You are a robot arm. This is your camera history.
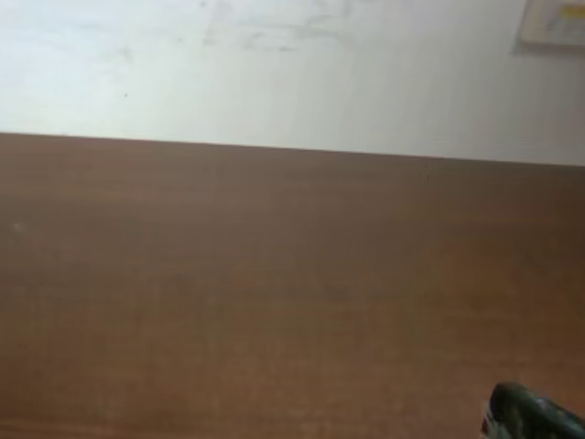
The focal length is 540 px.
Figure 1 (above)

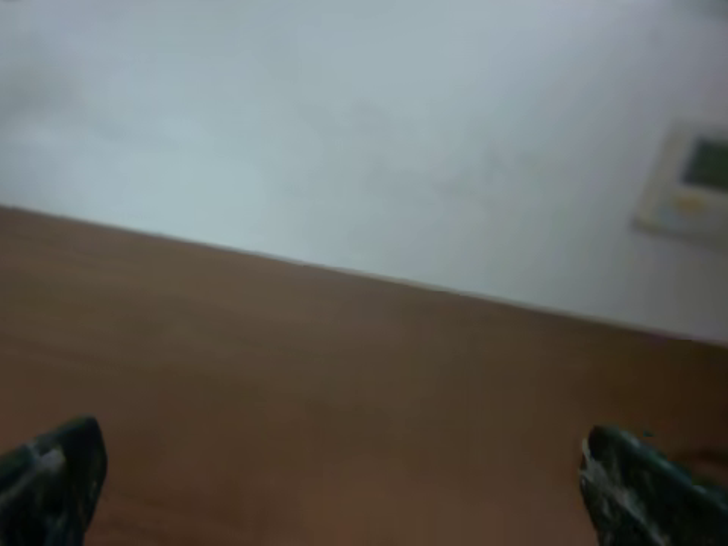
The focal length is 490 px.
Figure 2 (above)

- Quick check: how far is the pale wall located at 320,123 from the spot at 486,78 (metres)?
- 0.193 m
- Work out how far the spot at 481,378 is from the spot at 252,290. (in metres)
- 0.263 m
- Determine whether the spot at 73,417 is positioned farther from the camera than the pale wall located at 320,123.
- no
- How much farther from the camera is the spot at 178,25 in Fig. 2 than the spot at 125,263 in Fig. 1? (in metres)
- 0.128 m
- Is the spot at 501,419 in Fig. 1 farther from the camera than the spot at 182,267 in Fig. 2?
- no
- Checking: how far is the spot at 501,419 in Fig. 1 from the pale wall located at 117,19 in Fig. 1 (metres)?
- 0.550 m
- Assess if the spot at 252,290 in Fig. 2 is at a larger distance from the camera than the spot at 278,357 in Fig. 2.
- yes
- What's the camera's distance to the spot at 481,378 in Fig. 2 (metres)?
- 0.488 m
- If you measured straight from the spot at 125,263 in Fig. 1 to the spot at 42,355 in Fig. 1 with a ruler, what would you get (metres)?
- 0.107 m
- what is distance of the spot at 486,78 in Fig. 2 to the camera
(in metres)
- 0.552 m
